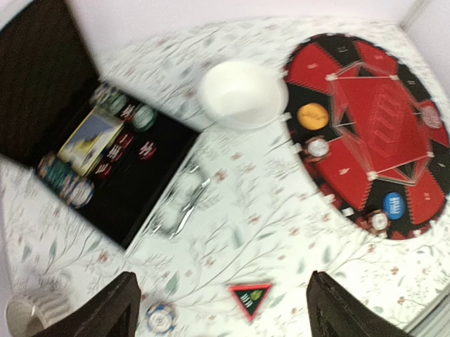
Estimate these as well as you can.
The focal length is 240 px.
[INFO] wrist-cam vertical offset from the gripper axis to the poker chip seen at x=162, y=315: down 0.193 metres
[INFO] lateral move to align with the poker chip seen at x=162, y=315: left 0.077 metres
[INFO] finger-to-blue disc seen at x=392, y=203 gap: 0.394 metres
[INFO] the poker chip seen at x=162, y=315 offset from the gripper tips along pointing direction: 0.085 metres
